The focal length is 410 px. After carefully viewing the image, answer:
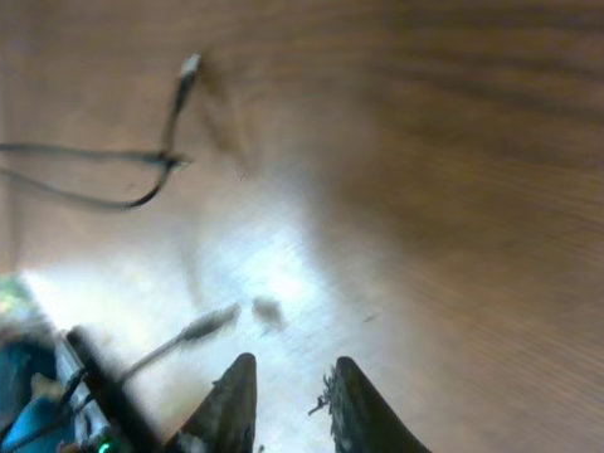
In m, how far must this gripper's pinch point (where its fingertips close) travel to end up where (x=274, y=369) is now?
0.144

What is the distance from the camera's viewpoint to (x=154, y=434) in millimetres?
368

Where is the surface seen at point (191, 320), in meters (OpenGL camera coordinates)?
(-0.079, -0.067, -0.291)

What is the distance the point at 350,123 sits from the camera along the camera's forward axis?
0.568 ft

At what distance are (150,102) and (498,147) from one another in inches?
9.81

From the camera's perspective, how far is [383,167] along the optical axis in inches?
6.48

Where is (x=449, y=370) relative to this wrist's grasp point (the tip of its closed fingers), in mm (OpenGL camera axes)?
(57, -20, -59)

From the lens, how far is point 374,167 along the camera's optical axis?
16.8 centimetres

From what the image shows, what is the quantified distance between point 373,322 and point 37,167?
22.13 inches

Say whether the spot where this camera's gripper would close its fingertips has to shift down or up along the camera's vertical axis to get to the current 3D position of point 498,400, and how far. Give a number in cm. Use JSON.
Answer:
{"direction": "down", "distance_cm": 2.6}

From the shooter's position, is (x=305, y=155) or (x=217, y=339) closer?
(x=305, y=155)

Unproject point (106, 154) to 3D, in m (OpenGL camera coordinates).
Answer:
(-0.178, 0.066, -0.368)

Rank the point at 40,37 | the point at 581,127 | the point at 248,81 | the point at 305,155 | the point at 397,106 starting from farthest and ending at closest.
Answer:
1. the point at 40,37
2. the point at 248,81
3. the point at 305,155
4. the point at 397,106
5. the point at 581,127

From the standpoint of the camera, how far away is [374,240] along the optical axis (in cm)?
17.2

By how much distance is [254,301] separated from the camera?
0.236 m

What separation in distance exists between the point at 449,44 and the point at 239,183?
0.133 metres

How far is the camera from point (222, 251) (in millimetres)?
254

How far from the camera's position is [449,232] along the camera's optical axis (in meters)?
0.148

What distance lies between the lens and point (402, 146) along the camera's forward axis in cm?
15.7

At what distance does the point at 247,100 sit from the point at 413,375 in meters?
0.158

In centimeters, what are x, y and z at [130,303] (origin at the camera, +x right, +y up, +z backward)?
(-15.7, -7.1, -37.2)

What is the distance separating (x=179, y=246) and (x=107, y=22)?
0.665 ft

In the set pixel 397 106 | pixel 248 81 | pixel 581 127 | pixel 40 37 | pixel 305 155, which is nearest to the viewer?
pixel 581 127

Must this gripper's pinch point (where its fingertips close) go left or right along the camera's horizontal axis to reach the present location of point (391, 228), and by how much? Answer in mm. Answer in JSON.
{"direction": "right", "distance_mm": 37}

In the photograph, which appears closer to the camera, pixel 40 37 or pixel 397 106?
pixel 397 106

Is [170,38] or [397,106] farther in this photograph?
[170,38]

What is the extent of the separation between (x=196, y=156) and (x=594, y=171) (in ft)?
0.695
